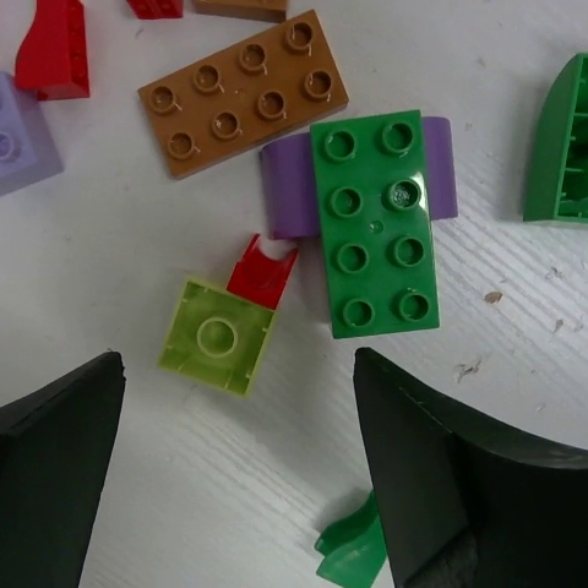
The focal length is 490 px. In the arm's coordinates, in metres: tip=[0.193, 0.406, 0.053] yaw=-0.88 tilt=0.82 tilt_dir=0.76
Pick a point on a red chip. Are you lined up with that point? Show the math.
Red chip: pixel (263, 270)
Where the gripper would land, going straight down: (240, 356)
Offset right in the picture ≈ 0.007 m
Offset up in the picture ≈ 0.028 m
Picture right, in the arm's axes = (cos(yaw), sin(yaw)) = (cos(-0.88), sin(-0.88)) = (0.637, -0.771)
Picture up, in the arm's axes = (-sin(yaw), cos(yaw)) = (0.771, 0.637)
Move = offset right · picture right + offset up · picture up = 0.007 · (0.637, -0.771) + 0.028 · (0.771, 0.637) = (0.026, 0.012) m
Goal = tip + move = (0.193, 0.406) + (0.026, 0.012) = (0.219, 0.418) m
Distance to move = √(0.026² + 0.012²) = 0.029 m
Lined up (within 0.02 m)? 0.029 ≥ 0.02, so no
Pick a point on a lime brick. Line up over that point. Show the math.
Lime brick: pixel (218, 337)
Where the gripper would land, going straight down: (240, 356)
Offset right in the picture ≈ -0.008 m
Offset up in the picture ≈ 0.006 m
Picture right, in the arm's axes = (cos(yaw), sin(yaw)) = (cos(-0.88), sin(-0.88)) = (0.637, -0.771)
Picture up, in the arm's axes = (-sin(yaw), cos(yaw)) = (0.771, 0.637)
Move = offset right · picture right + offset up · picture up = -0.008 · (0.637, -0.771) + 0.006 · (0.771, 0.637) = (0.000, 0.010) m
Goal = tip + move = (0.193, 0.406) + (0.000, 0.010) = (0.193, 0.416) m
Distance to move = √(0.000² + 0.010²) = 0.010 m
Lined up before the move (within 0.02 m)? 0.010 < 0.02, so yes
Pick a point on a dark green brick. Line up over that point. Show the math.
Dark green brick: pixel (375, 221)
Where the gripper would land, going straight down: (240, 356)
Offset right in the picture ≈ 0.041 m
Offset up in the picture ≈ 0.042 m
Picture right, in the arm's axes = (cos(yaw), sin(yaw)) = (cos(-0.88), sin(-0.88)) = (0.637, -0.771)
Picture up, in the arm's axes = (-sin(yaw), cos(yaw)) = (0.771, 0.637)
Move = offset right · picture right + offset up · picture up = 0.041 · (0.637, -0.771) + 0.042 · (0.771, 0.637) = (0.058, -0.005) m
Goal = tip + move = (0.193, 0.406) + (0.058, -0.005) = (0.251, 0.401) m
Distance to move = √(0.058² + (-0.005)²) = 0.058 m
Lined up before the move (within 0.02 m)? 0.058 ≥ 0.02, so no
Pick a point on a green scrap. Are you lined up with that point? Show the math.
Green scrap: pixel (350, 545)
Where the gripper would land, going straight down: (240, 356)
Offset right in the picture ≈ 0.036 m
Offset up in the picture ≈ -0.068 m
Picture right, in the arm's axes = (cos(yaw), sin(yaw)) = (cos(-0.88), sin(-0.88)) = (0.637, -0.771)
Picture up, in the arm's axes = (-sin(yaw), cos(yaw)) = (0.771, 0.637)
Move = offset right · picture right + offset up · picture up = 0.036 · (0.637, -0.771) + (-0.068) · (0.771, 0.637) = (-0.029, -0.071) m
Goal = tip + move = (0.193, 0.406) + (-0.029, -0.071) = (0.164, 0.335) m
Distance to move = √((-0.029)² + (-0.071)²) = 0.077 m
Lined up (within 0.02 m)? 0.077 ≥ 0.02, so no
